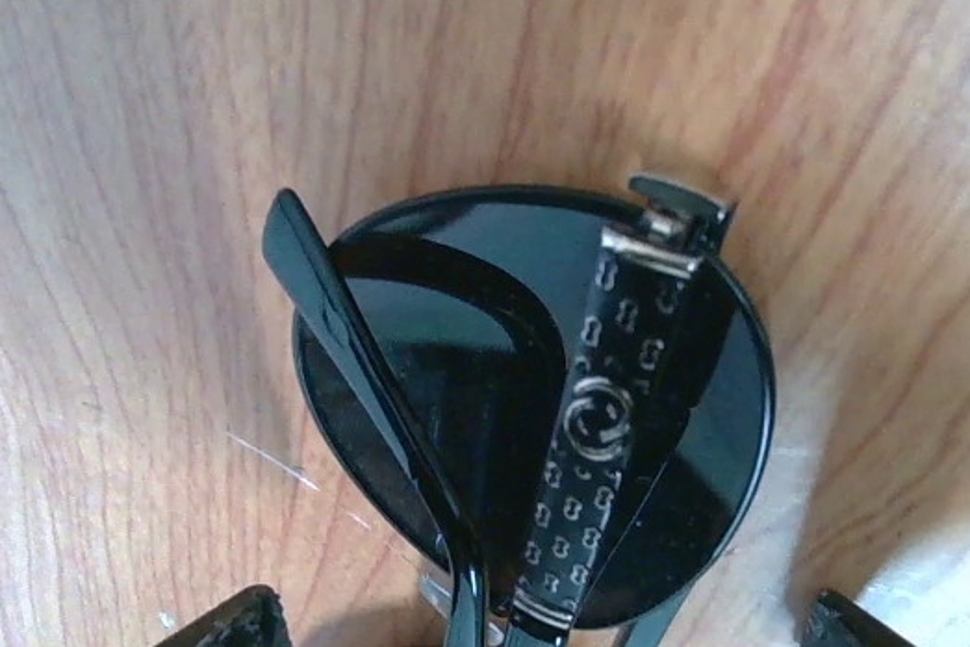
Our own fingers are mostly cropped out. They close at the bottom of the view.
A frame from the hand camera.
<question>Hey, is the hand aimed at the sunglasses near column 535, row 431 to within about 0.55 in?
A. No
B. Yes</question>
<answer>A. No</answer>
